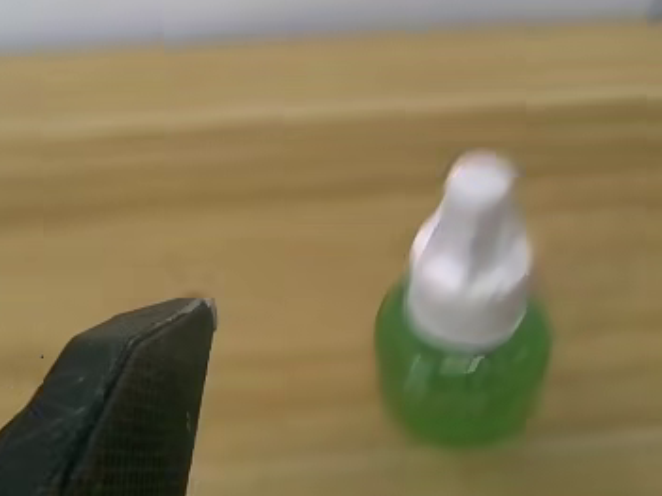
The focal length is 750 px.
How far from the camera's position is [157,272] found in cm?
23.1

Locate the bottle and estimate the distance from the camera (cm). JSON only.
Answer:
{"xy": [463, 327], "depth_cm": 14.5}

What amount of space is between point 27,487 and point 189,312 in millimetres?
34

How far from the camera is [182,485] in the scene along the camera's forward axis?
0.09 meters

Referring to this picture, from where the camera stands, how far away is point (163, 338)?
84 mm

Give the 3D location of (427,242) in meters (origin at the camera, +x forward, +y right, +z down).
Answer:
(0.141, 0.018, -0.001)

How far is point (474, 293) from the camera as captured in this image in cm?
14.0

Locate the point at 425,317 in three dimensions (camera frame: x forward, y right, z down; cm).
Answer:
(14.9, 1.9, 1.4)

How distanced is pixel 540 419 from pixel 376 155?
12.0 cm

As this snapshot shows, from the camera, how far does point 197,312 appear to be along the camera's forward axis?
96 millimetres

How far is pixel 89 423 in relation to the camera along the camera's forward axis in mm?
68

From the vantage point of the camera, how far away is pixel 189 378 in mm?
93

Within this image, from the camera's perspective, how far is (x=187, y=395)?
9.3cm
